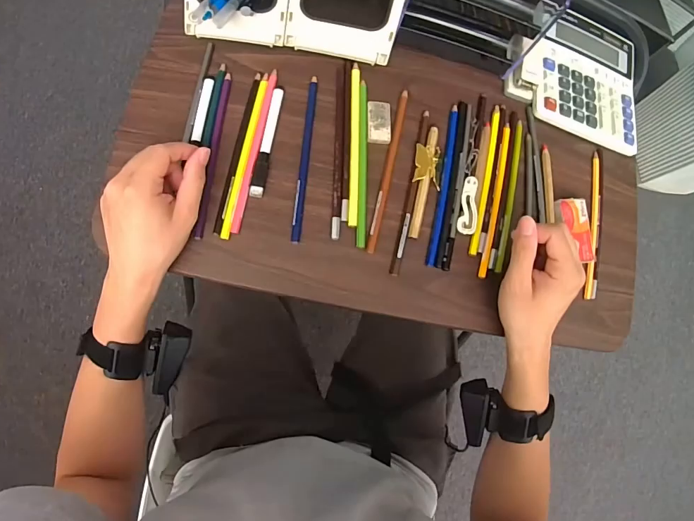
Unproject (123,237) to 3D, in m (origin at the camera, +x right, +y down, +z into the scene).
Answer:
(-0.177, -0.018, 0.310)

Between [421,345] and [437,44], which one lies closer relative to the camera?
[437,44]

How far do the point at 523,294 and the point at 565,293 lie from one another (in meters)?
0.038

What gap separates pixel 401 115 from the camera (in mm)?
407

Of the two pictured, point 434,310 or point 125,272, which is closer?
point 125,272

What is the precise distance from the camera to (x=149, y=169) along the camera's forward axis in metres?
0.300

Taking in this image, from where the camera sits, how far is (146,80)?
38.6cm

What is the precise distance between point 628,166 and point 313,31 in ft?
1.318

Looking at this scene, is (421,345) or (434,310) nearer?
(434,310)

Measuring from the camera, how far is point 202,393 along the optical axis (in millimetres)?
516

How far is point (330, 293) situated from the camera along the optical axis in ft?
1.239

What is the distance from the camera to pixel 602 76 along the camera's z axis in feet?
1.404

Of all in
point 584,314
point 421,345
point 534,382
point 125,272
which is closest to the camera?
point 125,272

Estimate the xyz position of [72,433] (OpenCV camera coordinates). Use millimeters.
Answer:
(-250, 165, 321)

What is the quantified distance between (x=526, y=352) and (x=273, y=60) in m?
0.368

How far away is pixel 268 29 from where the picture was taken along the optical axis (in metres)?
0.375

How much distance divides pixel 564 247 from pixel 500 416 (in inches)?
6.91

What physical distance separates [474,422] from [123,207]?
14.94 inches

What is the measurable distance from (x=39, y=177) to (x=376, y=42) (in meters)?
1.126

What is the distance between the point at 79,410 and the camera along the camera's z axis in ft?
1.069

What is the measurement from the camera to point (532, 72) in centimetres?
40.8

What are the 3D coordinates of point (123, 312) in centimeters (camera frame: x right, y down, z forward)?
(-18.8, 4.5, 32.9)

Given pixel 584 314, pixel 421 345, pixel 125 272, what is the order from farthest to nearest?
pixel 421 345, pixel 584 314, pixel 125 272
